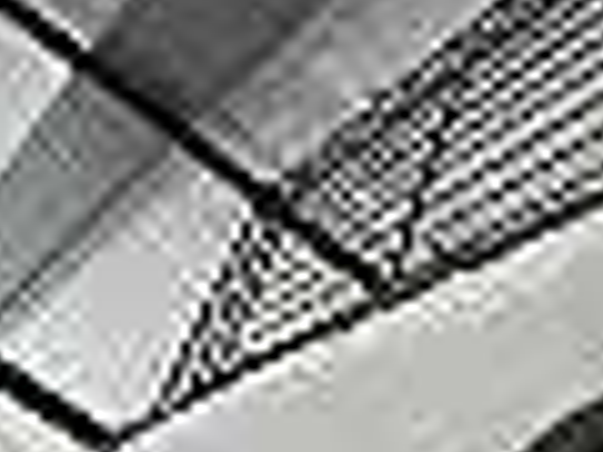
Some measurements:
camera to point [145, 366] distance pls 141.2 centimeters
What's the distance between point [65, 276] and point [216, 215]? 34.8 centimeters
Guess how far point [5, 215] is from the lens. 117.0 centimeters
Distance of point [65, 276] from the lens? 129.8 centimeters
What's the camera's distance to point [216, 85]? 85.8 centimeters
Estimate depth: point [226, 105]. 92.6 centimeters
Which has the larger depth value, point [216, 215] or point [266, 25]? point [216, 215]
